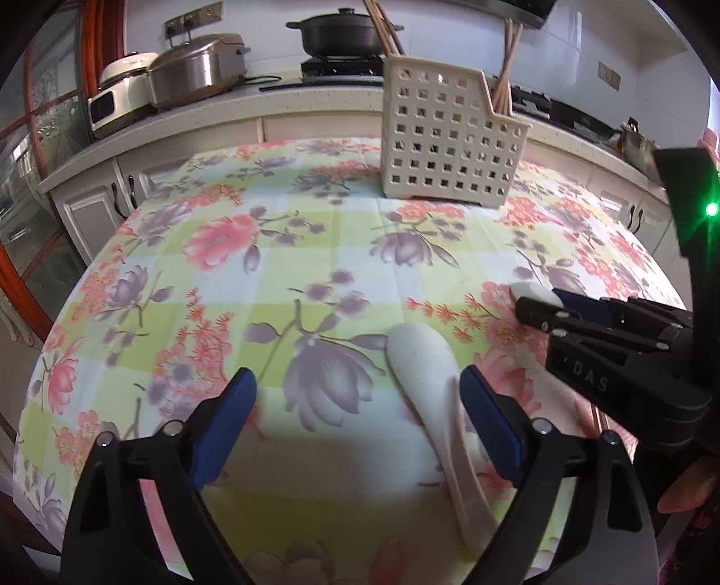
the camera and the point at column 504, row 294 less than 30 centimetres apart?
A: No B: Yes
B
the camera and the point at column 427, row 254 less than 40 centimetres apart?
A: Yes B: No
A
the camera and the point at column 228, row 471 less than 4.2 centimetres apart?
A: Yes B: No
B
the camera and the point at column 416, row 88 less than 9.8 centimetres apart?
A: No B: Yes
A
